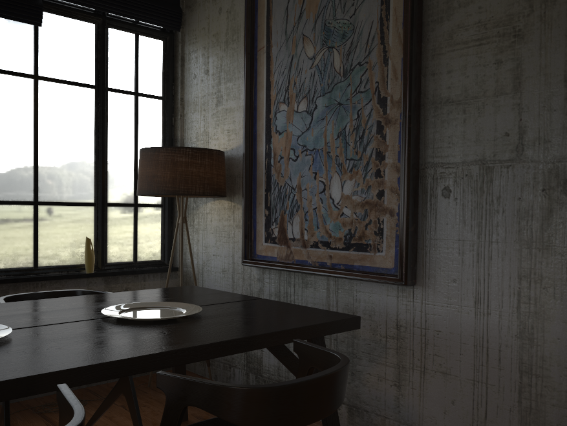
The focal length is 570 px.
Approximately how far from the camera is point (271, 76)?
4599 mm

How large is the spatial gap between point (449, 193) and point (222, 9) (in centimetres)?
285

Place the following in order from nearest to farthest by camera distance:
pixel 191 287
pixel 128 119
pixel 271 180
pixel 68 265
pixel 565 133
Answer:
pixel 565 133
pixel 191 287
pixel 271 180
pixel 68 265
pixel 128 119

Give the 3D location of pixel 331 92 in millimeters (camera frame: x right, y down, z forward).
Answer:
(343, -862, 4124)

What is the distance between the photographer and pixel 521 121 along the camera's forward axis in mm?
3166

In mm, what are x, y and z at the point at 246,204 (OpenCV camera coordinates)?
(-303, -66, 4728)

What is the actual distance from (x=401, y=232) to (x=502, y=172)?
0.70 m

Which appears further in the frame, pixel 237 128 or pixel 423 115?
pixel 237 128

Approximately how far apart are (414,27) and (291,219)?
1.64 m

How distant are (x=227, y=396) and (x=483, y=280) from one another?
1985mm

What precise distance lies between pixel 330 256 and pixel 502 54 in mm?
1730

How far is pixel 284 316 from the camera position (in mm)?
3057

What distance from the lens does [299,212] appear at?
4.35 m

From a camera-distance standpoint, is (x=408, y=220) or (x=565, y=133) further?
(x=408, y=220)

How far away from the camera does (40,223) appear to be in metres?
4.80

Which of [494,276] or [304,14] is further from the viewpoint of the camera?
[304,14]

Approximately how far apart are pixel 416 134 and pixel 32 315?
8.05ft

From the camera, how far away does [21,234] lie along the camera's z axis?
470 cm

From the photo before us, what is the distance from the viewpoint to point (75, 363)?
2.07 m

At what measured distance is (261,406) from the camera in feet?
6.13

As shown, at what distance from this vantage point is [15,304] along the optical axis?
3.31m

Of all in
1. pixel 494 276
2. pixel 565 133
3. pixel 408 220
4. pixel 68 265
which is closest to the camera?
pixel 565 133

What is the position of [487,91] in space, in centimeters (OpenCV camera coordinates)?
(118, -70, 331)
